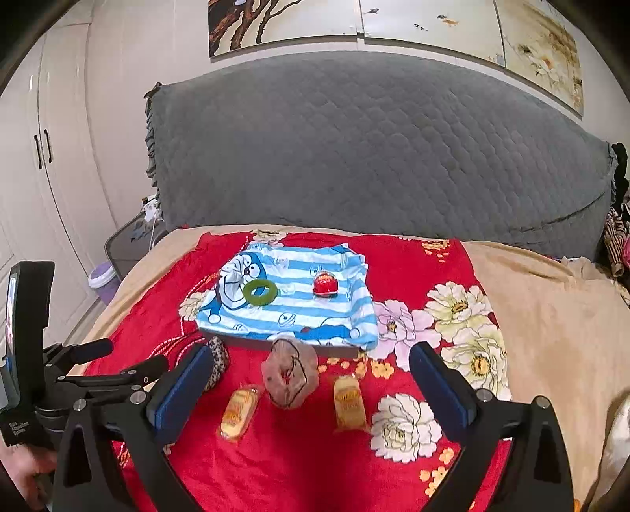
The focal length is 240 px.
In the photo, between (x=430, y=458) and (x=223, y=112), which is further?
(x=223, y=112)

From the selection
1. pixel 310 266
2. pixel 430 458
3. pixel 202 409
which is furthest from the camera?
pixel 310 266

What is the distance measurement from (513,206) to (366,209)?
1.782 ft

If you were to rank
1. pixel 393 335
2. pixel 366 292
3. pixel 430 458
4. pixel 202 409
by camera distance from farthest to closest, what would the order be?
pixel 366 292 > pixel 393 335 > pixel 202 409 > pixel 430 458

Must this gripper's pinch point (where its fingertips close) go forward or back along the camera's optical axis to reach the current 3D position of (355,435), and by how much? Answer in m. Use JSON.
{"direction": "forward", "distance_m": 0.150}

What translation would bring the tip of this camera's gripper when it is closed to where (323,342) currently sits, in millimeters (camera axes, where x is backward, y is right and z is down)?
(-253, 16, 73)

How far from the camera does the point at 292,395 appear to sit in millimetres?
317

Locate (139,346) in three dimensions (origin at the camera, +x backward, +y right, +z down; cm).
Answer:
(-40.0, -36.9, 15.2)

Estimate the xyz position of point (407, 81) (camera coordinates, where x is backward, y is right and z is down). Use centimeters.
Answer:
(-49.6, 27.3, -56.3)

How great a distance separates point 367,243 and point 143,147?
1358mm

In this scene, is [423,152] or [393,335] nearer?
[393,335]

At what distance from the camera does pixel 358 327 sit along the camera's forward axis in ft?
1.250

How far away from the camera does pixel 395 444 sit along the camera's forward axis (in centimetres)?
25.5

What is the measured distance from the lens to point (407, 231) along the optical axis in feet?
2.416

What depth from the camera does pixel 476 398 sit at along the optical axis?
62mm

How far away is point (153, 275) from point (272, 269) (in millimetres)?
359

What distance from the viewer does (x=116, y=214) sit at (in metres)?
1.220

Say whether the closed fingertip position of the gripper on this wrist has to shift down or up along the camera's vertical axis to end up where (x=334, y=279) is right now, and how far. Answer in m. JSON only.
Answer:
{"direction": "up", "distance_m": 0.028}

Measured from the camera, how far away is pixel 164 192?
2.617 feet

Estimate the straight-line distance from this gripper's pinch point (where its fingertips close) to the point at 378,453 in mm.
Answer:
251

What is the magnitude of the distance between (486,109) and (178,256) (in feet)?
3.525

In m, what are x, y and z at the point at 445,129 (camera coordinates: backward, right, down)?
(-0.546, 0.394, -0.435)

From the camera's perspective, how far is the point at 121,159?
40.02 inches

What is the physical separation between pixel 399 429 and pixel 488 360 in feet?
0.631

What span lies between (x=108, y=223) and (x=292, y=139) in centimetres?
145.3

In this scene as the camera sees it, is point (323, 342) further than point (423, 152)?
No

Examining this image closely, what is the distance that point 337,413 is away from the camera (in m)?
0.295
